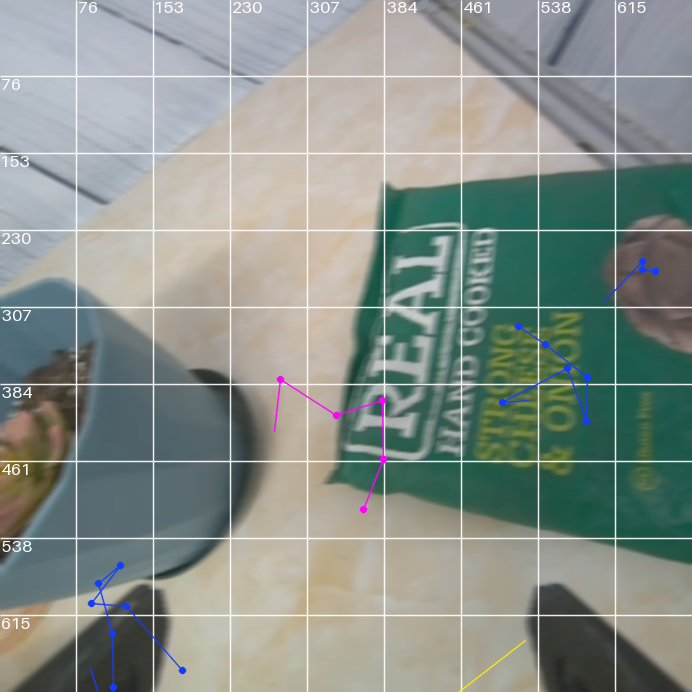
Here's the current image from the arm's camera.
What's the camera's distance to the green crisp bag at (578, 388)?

16.7 centimeters

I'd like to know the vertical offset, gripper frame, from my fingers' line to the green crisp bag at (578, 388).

up 0.6 centimeters

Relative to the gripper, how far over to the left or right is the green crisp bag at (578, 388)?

right 9.8 centimeters

